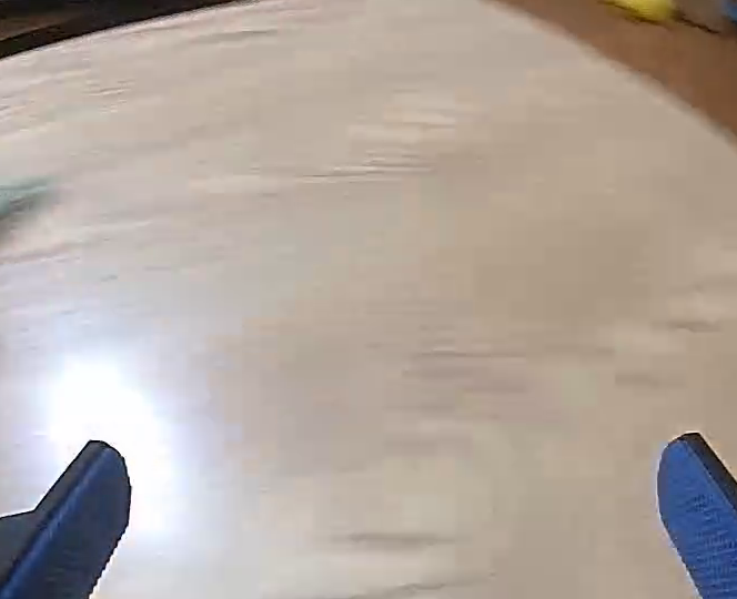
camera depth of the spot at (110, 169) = 0.322m
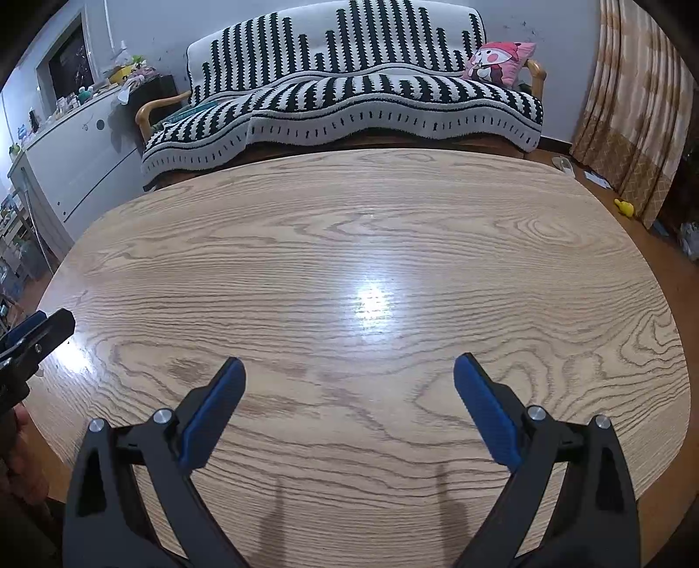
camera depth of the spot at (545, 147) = 1.373m
